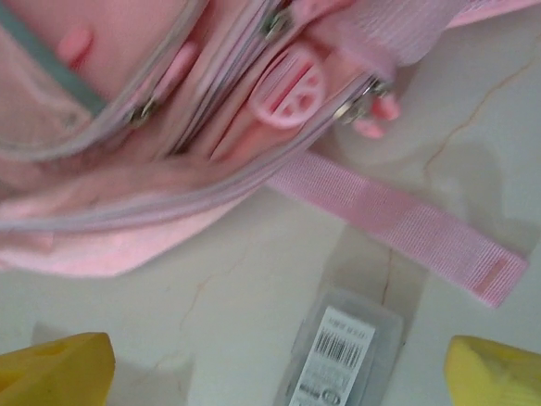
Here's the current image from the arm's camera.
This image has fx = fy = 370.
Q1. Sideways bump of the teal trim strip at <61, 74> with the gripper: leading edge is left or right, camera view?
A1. Left

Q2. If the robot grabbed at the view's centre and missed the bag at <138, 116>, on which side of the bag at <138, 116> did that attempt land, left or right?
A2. Right

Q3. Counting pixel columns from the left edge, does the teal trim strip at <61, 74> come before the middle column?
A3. Yes

